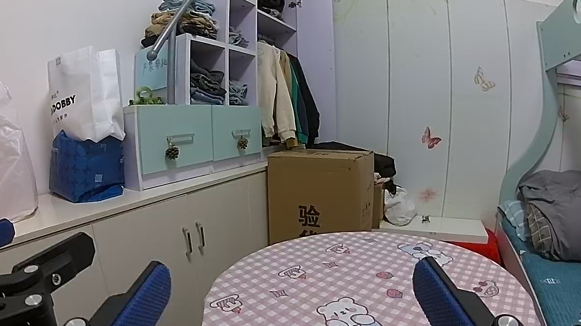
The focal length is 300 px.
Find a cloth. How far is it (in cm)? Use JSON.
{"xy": [278, 117], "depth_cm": 157.2}
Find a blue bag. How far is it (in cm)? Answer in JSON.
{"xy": [86, 171], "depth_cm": 80.0}
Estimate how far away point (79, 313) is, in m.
0.622
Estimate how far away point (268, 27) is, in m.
1.752
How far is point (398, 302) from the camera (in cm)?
44.1
